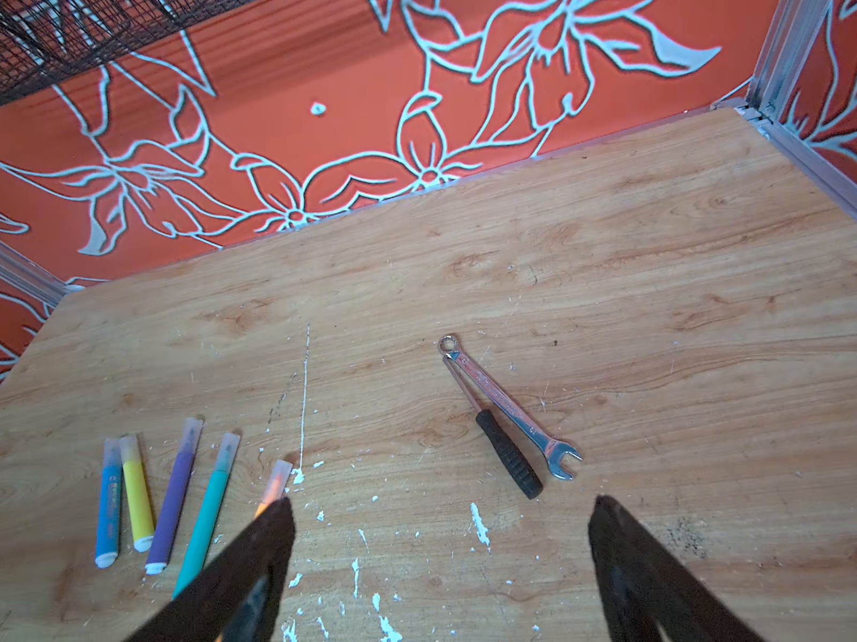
To keep clear of the green pen near (231, 440), should the operator jog the gripper to the left or right, as seen in the camera image?

Right

After the wrist spins the camera half a turn around its viewing axis, where would the purple pen near (159, 553) be relative to the dark-handled screwdriver near (513, 460): right or left?

Right

The green pen near (231, 440) is not as close as the dark-handled screwdriver near (513, 460) to which side edge of the photo, left or right?

Right

Is 'go right' good advice for getting the gripper to the purple pen near (159, 553), judging by the camera view?

No

